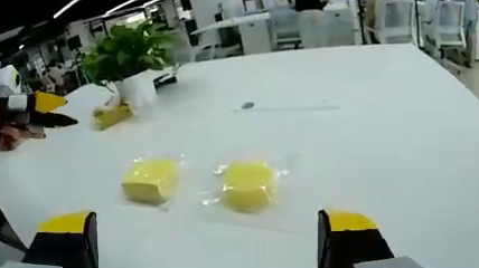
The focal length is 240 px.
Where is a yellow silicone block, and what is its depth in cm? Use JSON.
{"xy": [150, 182], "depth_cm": 38.3}
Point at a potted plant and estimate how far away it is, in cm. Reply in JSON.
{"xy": [122, 59], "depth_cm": 72.6}
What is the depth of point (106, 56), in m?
0.769
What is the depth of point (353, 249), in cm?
6.7
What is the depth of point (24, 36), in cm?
460.5
